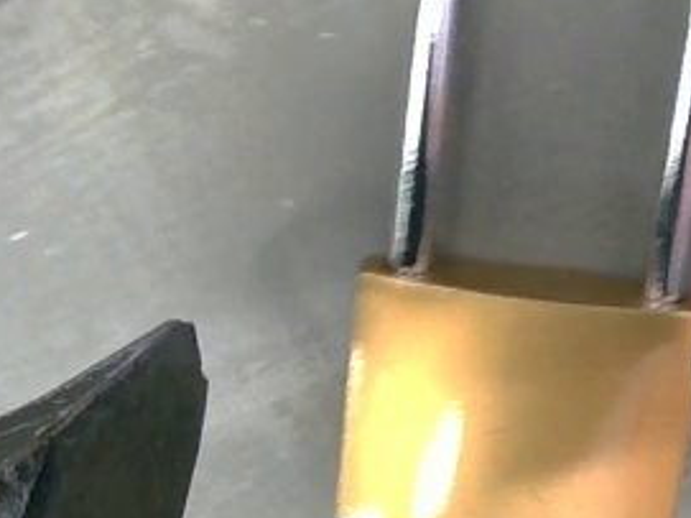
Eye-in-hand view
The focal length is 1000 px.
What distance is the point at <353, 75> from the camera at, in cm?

15.9

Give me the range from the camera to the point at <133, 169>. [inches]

6.7

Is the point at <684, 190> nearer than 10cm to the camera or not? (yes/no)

no

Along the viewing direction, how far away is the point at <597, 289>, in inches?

6.5

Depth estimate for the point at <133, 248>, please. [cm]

17.4

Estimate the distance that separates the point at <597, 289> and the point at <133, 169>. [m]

0.079

